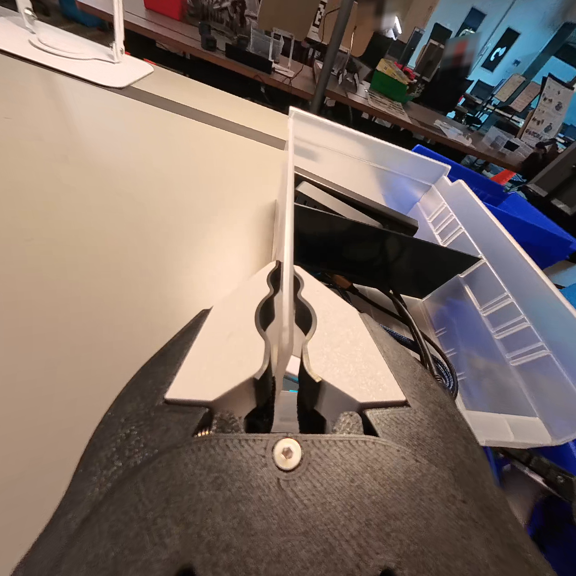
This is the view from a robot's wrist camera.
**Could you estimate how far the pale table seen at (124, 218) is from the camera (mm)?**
234

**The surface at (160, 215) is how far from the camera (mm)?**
250

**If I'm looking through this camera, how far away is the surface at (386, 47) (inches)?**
77.0

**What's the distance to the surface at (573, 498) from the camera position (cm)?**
19.8

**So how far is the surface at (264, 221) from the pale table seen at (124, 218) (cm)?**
14.4

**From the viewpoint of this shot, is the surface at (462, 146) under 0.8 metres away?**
no

